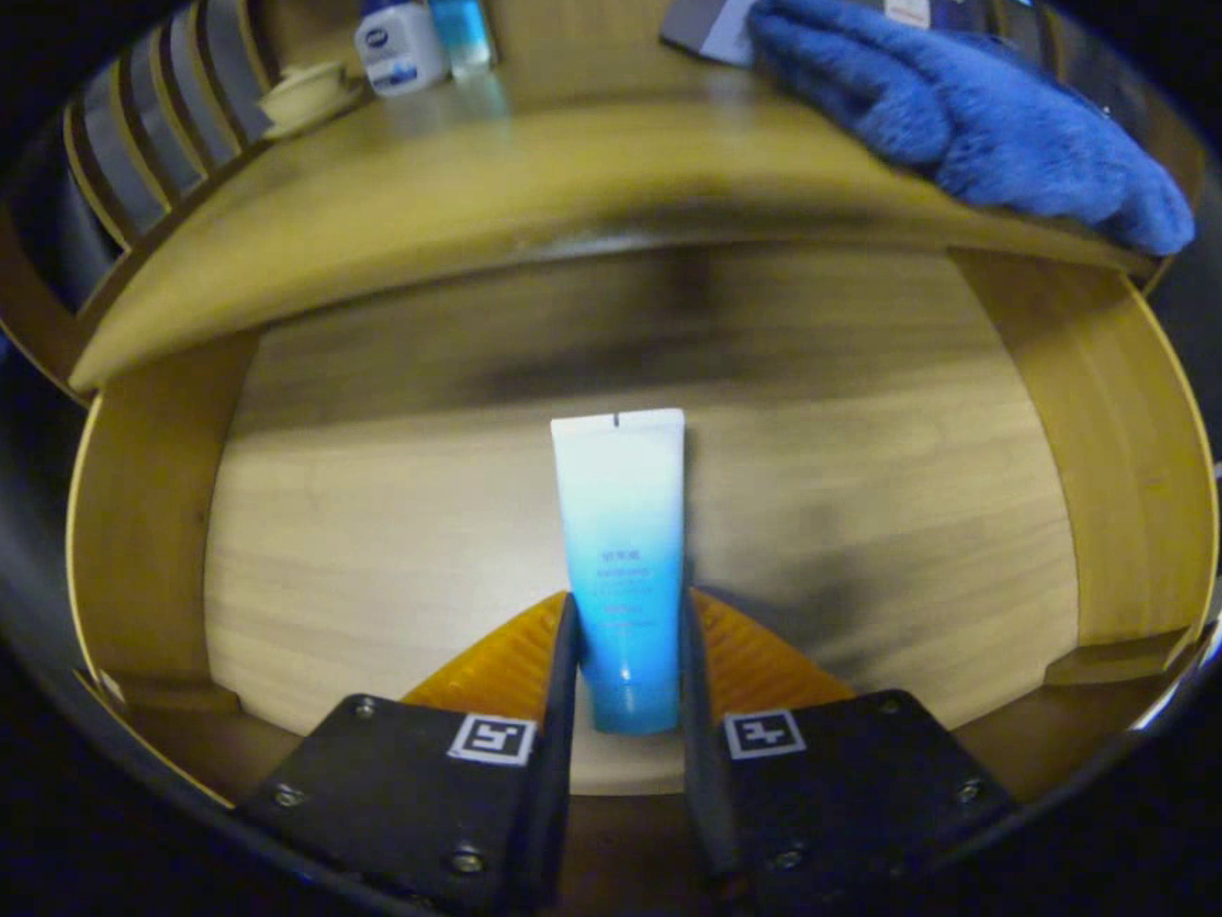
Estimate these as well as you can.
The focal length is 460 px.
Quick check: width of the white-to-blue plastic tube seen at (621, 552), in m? About 0.03 metres.
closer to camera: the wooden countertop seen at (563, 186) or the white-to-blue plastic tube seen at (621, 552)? The wooden countertop.
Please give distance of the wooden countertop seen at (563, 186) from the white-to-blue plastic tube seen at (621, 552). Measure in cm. About 12 centimetres.
